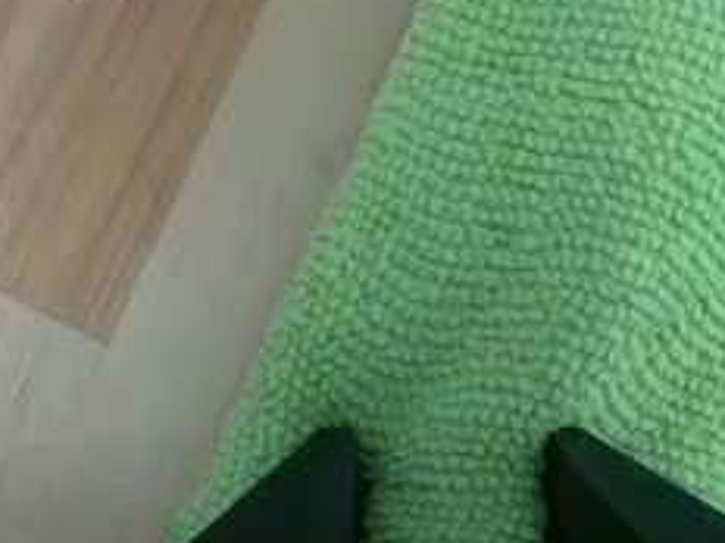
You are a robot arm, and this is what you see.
Distance between the point at <448, 429> and the point at <214, 469> please
I need it in inches.
Approximately 1.0 in
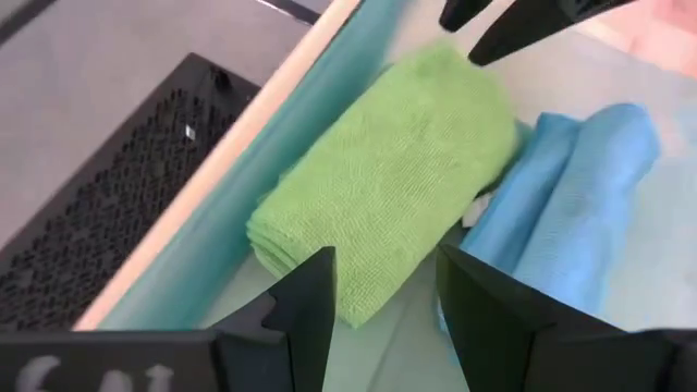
Distance between the point at <460, 278> and the point at <0, 148> please
I need it in inches.
Approximately 52.3 in
